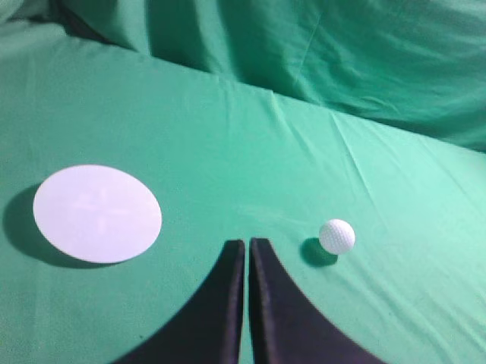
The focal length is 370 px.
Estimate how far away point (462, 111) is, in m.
0.825
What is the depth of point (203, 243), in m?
0.385
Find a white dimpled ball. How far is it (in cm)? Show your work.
Pixel: (336, 233)
Opposite edges: (327, 222), (346, 251)
Apparent span = √((346 − 327)² + (251 − 222)²) = 35 px
Real span ≈ 3.7 cm
Distance = focal length × real span ÷ apparent span = 370 × 3.7 ÷ 35 = 39.1 cm
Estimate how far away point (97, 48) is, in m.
0.632
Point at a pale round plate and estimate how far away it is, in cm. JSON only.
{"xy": [95, 211], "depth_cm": 36.1}
